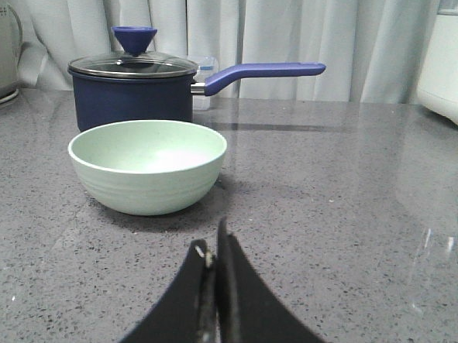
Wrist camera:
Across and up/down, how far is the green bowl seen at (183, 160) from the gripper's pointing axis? Left by 2.7 centimetres, then down by 6.1 centimetres.
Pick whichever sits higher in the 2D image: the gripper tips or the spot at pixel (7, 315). The gripper tips.
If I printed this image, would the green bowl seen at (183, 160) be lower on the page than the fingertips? No.
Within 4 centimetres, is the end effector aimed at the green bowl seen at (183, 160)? No.
